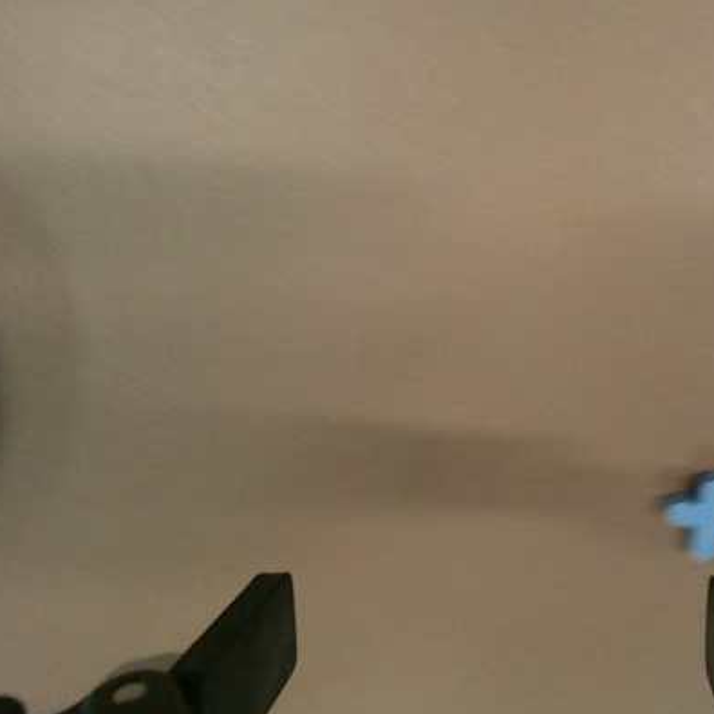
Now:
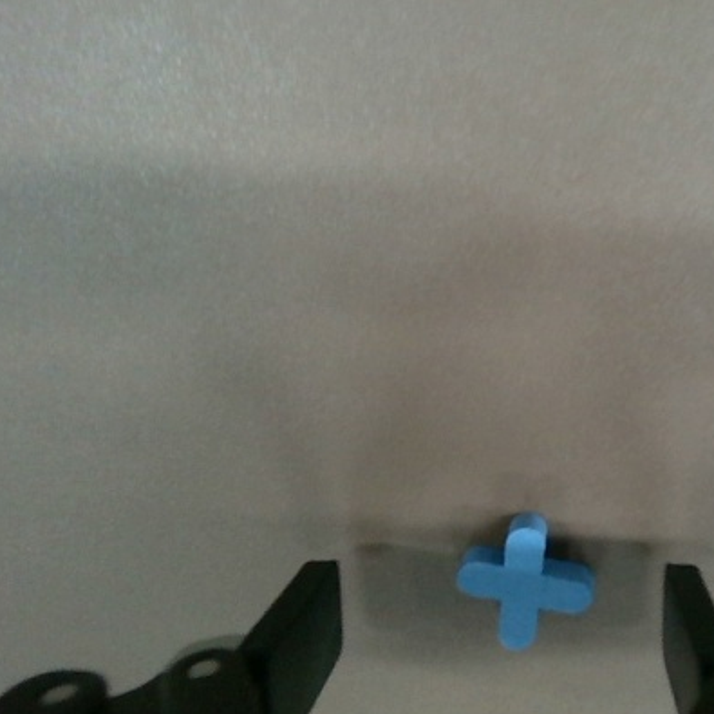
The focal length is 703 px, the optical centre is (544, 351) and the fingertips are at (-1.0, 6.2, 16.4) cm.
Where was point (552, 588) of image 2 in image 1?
out of view
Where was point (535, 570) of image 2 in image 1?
out of view
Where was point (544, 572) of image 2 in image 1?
out of view
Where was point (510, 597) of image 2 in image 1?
[702, 526]
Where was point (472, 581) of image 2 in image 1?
[678, 515]
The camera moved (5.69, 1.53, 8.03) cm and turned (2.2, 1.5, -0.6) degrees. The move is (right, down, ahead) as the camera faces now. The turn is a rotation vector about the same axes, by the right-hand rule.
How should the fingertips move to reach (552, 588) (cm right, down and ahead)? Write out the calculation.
In image 1: out of view, so can't triangulate
Estimated depth ~ 15.1 cm
Right of the camera = (x - centre x) * depth / focal length = (552 - 544) * 15.1 / 703 = 0.2 cm
Down from the camera = (y - centre y) * depth / focal length = (588 - 351) * 15.1 / 703 = 5.1 cm
Offset = (right, down, depth) - fingertips = (0.2, 5.1, 15.1) - (-1.0, 6.2, 16.4) = (1.2, -1.1, -1.3) cm
Would closing now pinch that exact spot? maybe
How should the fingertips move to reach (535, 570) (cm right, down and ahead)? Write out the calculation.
In image 1: out of view, so can't triangulate
Estimated depth ~ 15.1 cm
Right of the camera = (x - centre x) * depth / focal length = (535 - 544) * 15.1 / 703 = -0.2 cm
Down from the camera = (y - centre y) * depth / focal length = (570 - 351) * 15.1 / 703 = 4.7 cm
Offset = (right, down, depth) - fingertips = (-0.2, 4.7, 15.1) - (-1.0, 6.2, 16.4) = (0.8, -1.5, -1.3) cm
Would closing now pinch that exact spot? maybe
